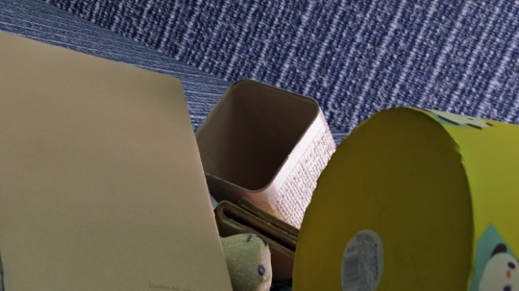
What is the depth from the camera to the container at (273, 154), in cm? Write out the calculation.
Edges: (200, 125), (322, 170)
True size across the view ≈ 10.4 cm
Apparent size = √((322 − 200)² + (170 − 125)²) = 130 px
Focal length ≈ 880 px
Distance = focal length × true size ÷ apparent size = 880 × 10.4 ÷ 130 = 70.4 cm
